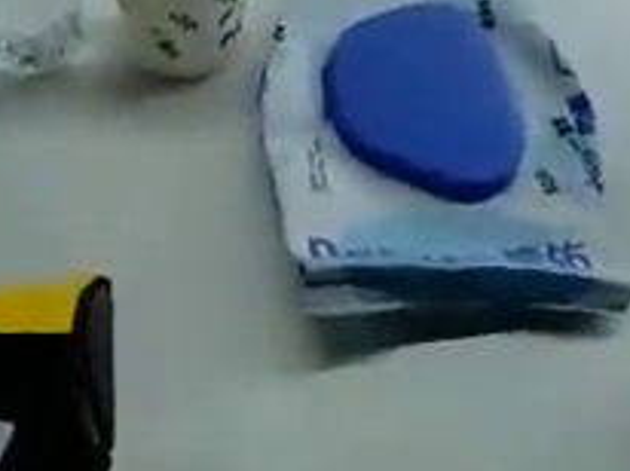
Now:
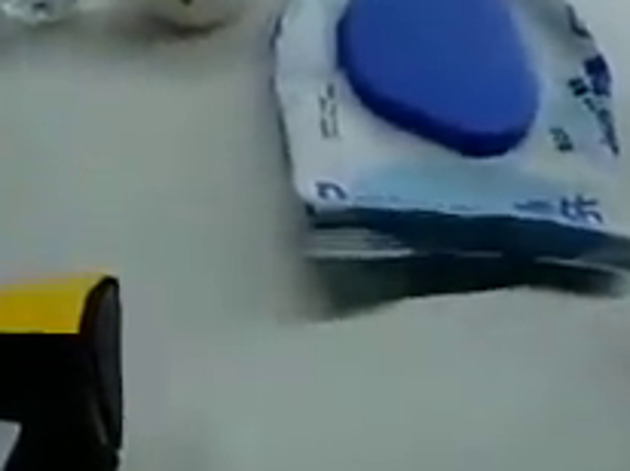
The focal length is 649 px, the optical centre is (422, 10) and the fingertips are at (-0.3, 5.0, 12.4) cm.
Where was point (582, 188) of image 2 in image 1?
[569, 231]
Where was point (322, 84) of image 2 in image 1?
[310, 137]
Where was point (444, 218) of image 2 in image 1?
[434, 272]
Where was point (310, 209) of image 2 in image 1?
[302, 268]
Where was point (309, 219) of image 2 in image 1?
[301, 277]
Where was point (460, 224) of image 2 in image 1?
[449, 277]
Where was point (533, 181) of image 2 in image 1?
[521, 227]
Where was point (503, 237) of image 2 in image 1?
[492, 286]
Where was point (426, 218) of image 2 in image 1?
[416, 273]
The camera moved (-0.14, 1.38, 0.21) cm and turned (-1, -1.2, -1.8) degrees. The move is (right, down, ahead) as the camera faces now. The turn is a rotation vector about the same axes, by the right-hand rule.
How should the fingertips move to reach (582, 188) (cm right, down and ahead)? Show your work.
Same point in image 1: (569, 231)
Lens distortion: too large to triangulate
Depth ≈ 20.5 cm
Right of the camera ≈ 5.3 cm
Down from the camera ≈ 5.9 cm
Offset = (right, down, depth) - fingertips = (5.3, 5.9, 20.5) - (-0.3, 5.0, 12.4) = (5.6, 0.9, 8.1) cm
Between the fingers? no
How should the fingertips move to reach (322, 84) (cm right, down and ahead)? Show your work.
Same point in image 1: (310, 137)
Lens distortion: small
Without the rotation = (310, 137) rotated by (1, 1.2, 1.8) degrees = (321, 122)
Disparity in y = 122 - 84 = 38 px
Pixels from centre = 122 - 10 = 112 px
Depth = (focal length × move down - pixels from centre × move ahead) / disparity = (649 × 1.38 - 112 × 0.21) / 38 = (895.62 - 23.52) / 38 = 872.1 / 38 = 22.9 cm
Right of the camera = (x - centre x) × depth / focal length = (322 - 422) × 22.9 / 649 = -3.5 cm
Down from the camera = (y - centre y) × depth / focal length = (84 - 10) × 22.9 / 649 = 2.6 cm
Offset = (right, down, depth) - fingertips = (-3.5, 2.6, 22.9) - (-0.3, 5.0, 12.4) = (-3.2, -2.4, 10.5) cm
Between the fingers? no
